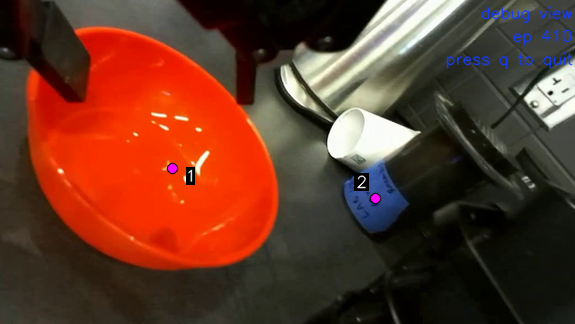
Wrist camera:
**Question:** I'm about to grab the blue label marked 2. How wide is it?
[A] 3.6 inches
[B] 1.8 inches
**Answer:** B

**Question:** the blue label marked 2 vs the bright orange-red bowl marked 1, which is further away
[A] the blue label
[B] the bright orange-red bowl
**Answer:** A

